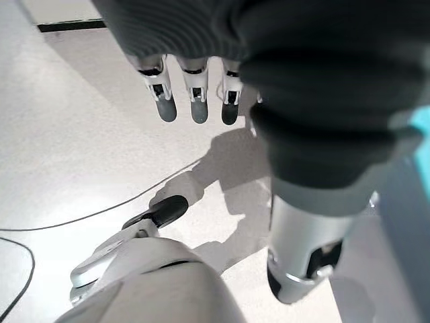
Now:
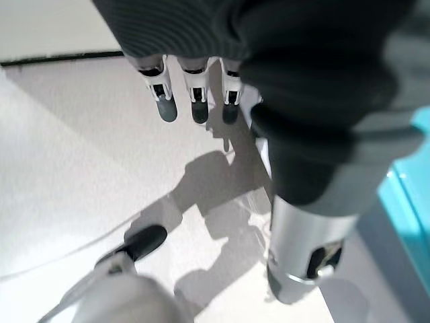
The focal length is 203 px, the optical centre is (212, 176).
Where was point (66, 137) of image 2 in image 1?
[99, 105]
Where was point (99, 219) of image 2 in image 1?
[127, 185]
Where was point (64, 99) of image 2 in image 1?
[97, 66]
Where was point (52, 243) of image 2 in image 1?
[85, 204]
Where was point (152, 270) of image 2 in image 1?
[172, 238]
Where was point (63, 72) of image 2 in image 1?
[97, 38]
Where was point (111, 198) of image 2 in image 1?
[139, 167]
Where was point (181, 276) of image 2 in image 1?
[198, 247]
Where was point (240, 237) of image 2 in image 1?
[258, 216]
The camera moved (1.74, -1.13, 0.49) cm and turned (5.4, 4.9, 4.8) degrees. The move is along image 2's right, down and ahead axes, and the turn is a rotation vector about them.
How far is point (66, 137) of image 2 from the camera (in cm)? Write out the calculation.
Match in image 1: (99, 105)
Lens distortion: small
Without the rotation = (99, 105) rotated by (-5.4, -4.9, -4.8) degrees = (73, 133)
Disparity in x = 73 - 66 = 7 px, too small to triangulate
Estimated depth ≈ 58.2 cm
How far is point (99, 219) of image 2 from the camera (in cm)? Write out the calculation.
Match in image 1: (127, 185)
Lens distortion: small
Without the rotation = (127, 185) rotated by (-5.4, -4.9, -4.8) degrees = (107, 213)
Disparity in x = 107 - 99 = 8 px, too small to triangulate
Estimated depth ≈ 57.3 cm
